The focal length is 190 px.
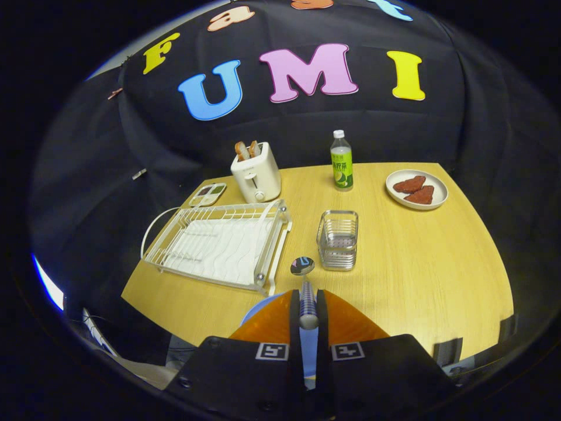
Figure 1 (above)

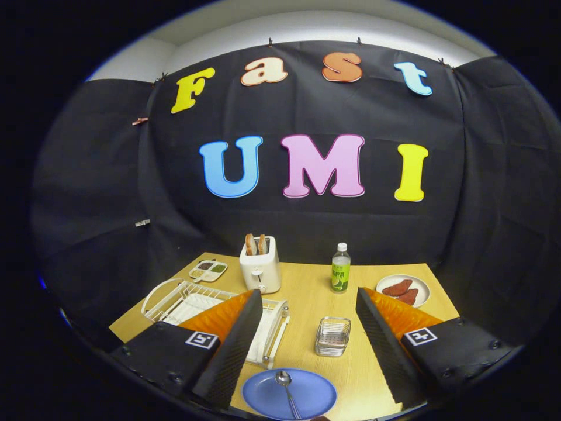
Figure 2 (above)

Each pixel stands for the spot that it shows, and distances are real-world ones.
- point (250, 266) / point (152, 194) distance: 84.2 centimetres
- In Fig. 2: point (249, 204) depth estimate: 88.9 centimetres
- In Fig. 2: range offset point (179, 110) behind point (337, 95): 16.3 centimetres
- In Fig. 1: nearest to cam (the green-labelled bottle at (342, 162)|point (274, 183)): the green-labelled bottle at (342, 162)
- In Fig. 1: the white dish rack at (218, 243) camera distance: 51.0 centimetres
